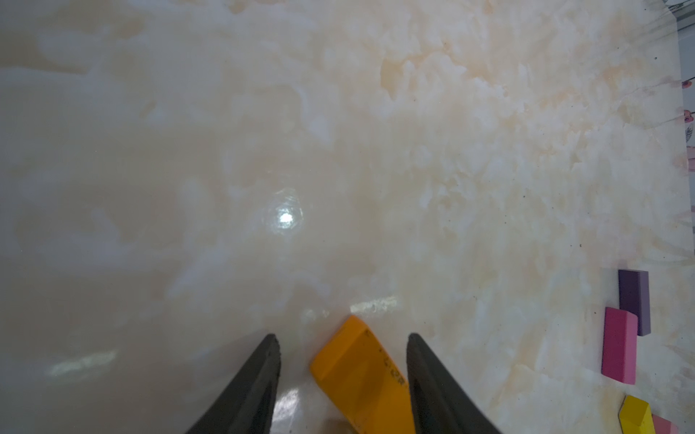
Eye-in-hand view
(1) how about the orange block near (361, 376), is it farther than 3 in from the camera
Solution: yep
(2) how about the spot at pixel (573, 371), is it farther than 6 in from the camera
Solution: yep
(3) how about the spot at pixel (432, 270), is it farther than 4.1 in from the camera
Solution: yep
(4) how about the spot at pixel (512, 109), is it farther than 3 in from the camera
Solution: yep
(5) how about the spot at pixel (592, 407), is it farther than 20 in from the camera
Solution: nope
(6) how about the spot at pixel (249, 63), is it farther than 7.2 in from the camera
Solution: nope
